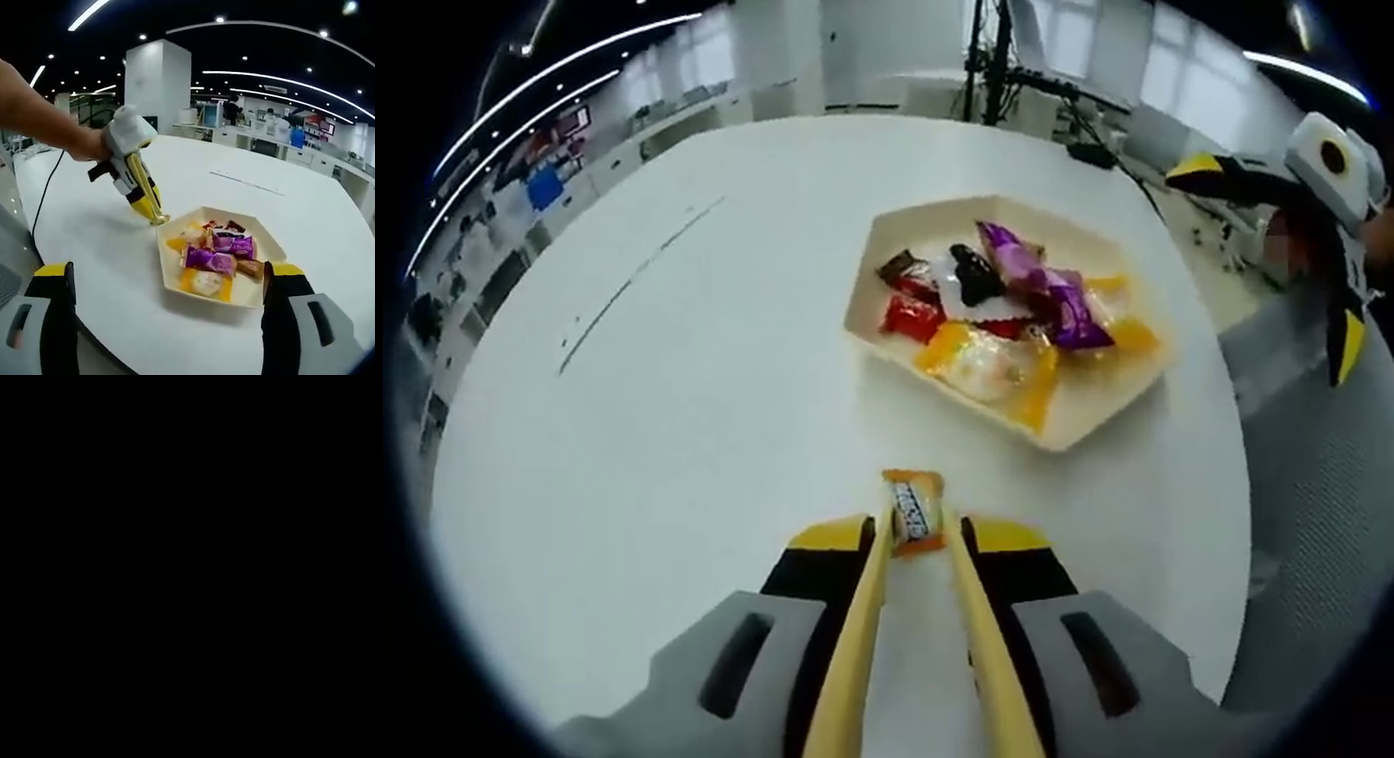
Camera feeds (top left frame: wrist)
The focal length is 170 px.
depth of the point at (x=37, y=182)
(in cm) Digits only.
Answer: 43.7
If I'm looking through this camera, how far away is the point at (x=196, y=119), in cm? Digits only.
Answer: 272.8
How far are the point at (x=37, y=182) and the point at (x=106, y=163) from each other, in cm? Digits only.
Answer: 47.6
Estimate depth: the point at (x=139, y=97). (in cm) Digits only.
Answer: 273.9
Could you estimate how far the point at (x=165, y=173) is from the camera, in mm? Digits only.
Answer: 575
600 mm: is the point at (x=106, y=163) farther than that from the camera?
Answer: no
